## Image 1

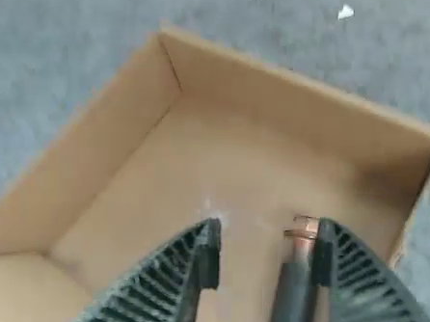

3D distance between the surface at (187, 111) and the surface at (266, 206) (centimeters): 7.7
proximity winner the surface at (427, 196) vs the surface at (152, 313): surface at (152, 313)
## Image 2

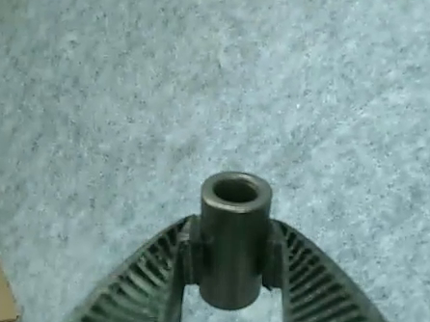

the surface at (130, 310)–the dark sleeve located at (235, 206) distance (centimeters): 3.3
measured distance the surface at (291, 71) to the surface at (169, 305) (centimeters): 12.0
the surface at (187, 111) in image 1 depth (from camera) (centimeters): 25.8
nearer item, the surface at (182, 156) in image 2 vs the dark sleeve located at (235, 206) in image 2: dark sleeve located at (235, 206) in image 2
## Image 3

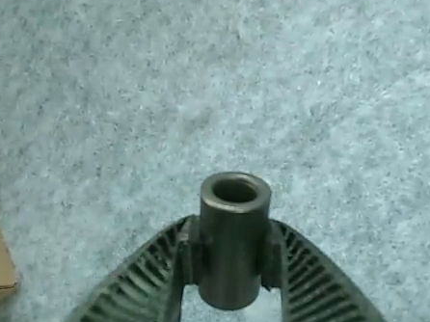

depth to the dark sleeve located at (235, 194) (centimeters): 12.1
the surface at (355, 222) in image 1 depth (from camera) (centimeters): 20.4
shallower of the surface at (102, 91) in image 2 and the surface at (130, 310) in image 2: surface at (130, 310) in image 2
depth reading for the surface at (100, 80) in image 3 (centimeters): 22.4
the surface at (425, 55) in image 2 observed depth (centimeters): 15.9
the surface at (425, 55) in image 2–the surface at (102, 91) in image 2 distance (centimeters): 15.6
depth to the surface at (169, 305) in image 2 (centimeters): 9.6
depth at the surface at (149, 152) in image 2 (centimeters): 21.0
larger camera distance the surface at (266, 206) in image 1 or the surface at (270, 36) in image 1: surface at (270, 36) in image 1
